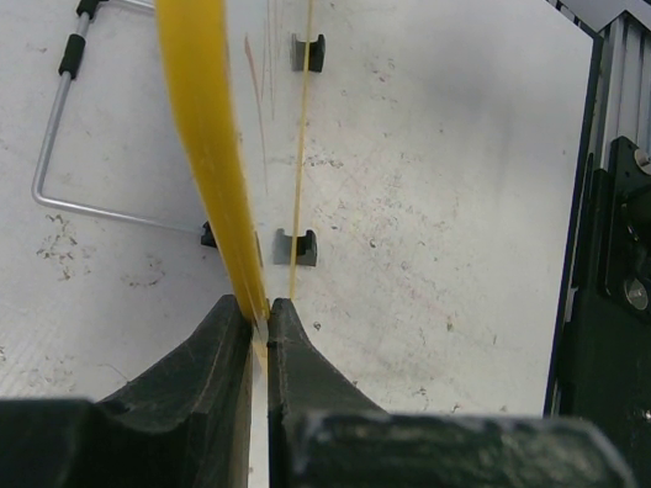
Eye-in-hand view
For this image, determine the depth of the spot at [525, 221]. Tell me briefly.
About 47.2 cm.
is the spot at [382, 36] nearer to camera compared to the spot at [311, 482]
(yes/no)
no
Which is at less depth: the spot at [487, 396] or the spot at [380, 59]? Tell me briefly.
Closer: the spot at [487, 396]
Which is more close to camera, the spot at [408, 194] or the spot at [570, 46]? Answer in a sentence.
That would be the spot at [408, 194].
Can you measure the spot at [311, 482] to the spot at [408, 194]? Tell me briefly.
Looks like 39.3 cm.
